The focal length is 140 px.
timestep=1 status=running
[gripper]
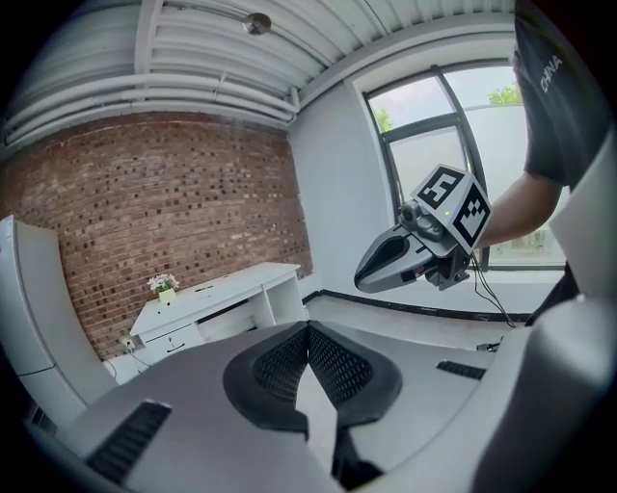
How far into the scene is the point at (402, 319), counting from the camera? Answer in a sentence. The photo places the point at (402, 319) at a depth of 1.29 m.
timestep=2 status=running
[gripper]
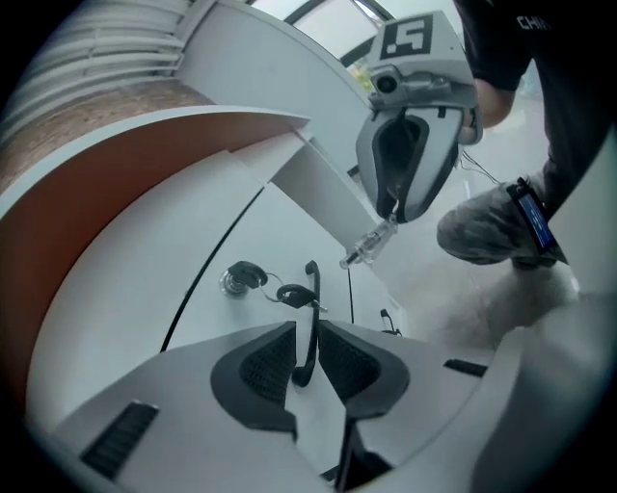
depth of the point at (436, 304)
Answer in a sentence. The camera sees the point at (436, 304) at a depth of 0.41 m.
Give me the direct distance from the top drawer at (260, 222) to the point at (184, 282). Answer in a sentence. The Euclidean distance from the top drawer at (260, 222) to the point at (184, 282) measures 0.10 m.
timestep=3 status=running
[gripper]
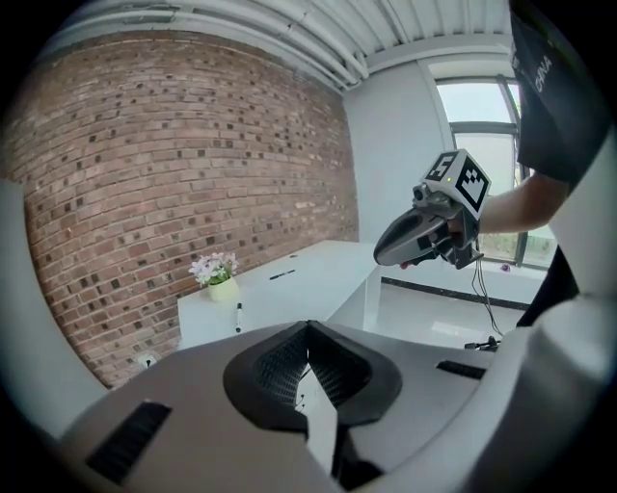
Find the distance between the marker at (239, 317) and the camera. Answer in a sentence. The marker at (239, 317) is at a depth of 0.45 m.
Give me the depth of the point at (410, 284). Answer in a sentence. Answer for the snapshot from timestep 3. Relative to the camera, the point at (410, 284) sits at a depth of 1.62 m.
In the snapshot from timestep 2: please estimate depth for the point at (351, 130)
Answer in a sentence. The point at (351, 130) is at a depth of 1.30 m.
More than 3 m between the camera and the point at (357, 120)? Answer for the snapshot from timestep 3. No.
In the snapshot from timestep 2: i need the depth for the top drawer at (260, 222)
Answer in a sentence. The estimated depth of the top drawer at (260, 222) from the camera is 0.16 m.
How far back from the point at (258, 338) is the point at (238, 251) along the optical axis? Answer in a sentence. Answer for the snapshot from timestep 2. Subtracting the depth of the point at (258, 338) from that of the point at (238, 251) gives 0.05 m.
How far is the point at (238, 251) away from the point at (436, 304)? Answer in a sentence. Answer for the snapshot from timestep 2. The distance of the point at (238, 251) from the point at (436, 304) is about 0.64 m.
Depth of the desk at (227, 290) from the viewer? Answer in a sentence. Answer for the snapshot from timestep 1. The camera sees the desk at (227, 290) at a depth of 0.92 m.
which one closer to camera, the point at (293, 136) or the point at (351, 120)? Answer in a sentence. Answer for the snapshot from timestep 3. The point at (293, 136) and the point at (351, 120) differ in depth, and the closer of them is the point at (293, 136).
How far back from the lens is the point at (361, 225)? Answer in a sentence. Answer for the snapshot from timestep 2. The camera sees the point at (361, 225) at a depth of 0.84 m.
